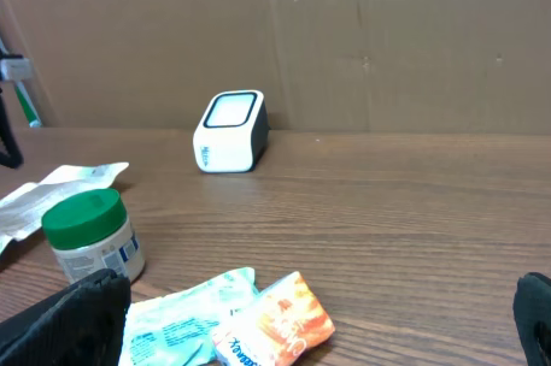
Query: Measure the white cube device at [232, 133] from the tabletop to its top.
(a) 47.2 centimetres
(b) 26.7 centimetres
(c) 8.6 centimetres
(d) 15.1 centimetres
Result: c
